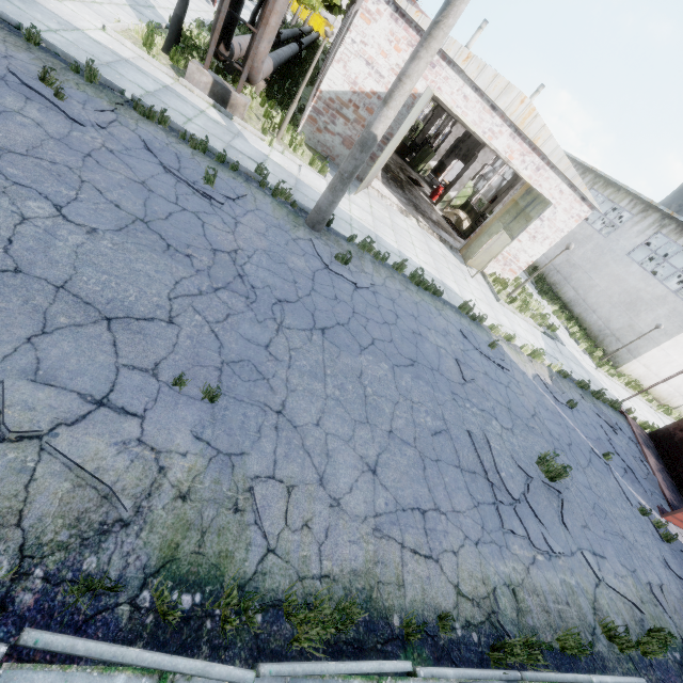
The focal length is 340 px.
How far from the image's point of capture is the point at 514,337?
12117 mm

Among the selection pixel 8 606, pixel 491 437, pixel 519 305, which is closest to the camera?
pixel 8 606

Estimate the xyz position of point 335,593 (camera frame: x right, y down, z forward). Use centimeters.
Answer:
(-6, 260, 352)

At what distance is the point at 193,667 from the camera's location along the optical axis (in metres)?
2.50

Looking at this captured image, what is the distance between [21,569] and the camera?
2.42 metres

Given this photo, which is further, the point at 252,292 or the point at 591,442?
the point at 591,442

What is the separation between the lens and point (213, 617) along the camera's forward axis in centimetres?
286

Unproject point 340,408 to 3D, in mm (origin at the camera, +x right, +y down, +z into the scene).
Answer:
(-8, 1032, 5285)

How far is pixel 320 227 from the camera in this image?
875cm

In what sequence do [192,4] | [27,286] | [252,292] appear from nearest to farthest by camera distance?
[27,286] → [252,292] → [192,4]

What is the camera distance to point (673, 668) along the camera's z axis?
236 inches

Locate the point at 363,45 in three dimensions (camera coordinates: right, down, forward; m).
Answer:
(0.74, -9.98, 11.51)

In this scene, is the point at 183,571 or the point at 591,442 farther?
the point at 591,442

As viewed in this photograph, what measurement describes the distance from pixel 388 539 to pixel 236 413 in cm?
249

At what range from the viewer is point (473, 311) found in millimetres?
12289

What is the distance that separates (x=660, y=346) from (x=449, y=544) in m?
22.5

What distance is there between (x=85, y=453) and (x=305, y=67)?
32.3 m

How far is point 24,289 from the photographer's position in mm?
3646

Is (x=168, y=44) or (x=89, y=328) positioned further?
(x=168, y=44)

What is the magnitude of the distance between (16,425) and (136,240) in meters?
3.09

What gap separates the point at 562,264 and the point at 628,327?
26.2 ft

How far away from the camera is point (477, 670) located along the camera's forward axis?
12.3ft

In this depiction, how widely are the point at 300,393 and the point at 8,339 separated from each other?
321 centimetres
